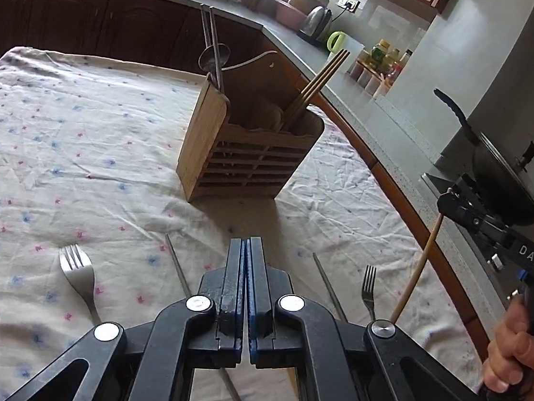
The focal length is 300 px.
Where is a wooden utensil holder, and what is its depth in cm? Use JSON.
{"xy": [225, 160], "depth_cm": 32.9}
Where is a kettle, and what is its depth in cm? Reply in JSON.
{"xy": [318, 19], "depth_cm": 138.8}
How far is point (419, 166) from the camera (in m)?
0.71
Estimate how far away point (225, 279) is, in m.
0.10
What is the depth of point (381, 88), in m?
1.07
